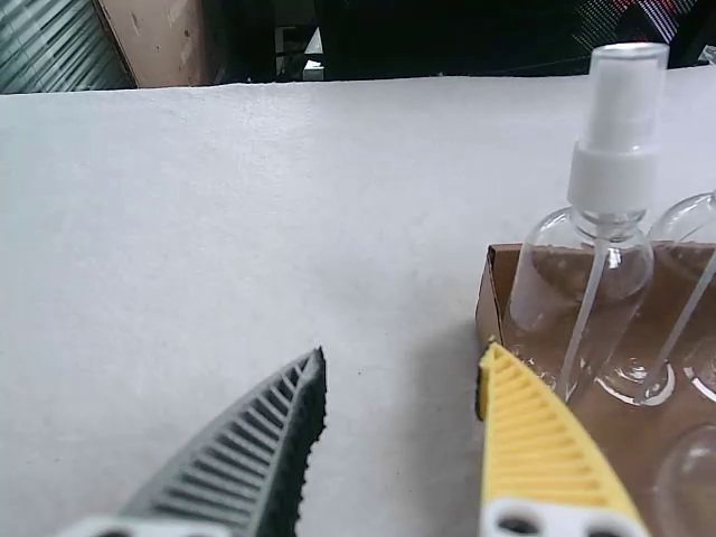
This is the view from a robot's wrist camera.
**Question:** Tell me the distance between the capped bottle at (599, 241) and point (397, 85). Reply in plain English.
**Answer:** Looks like 0.304 m.

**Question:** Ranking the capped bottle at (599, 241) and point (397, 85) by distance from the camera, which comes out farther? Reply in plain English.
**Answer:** That's point (397, 85).

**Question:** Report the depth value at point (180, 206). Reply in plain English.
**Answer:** Close to 0.330 m.

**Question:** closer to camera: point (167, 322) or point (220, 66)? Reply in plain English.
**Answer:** Point (167, 322), it seems.

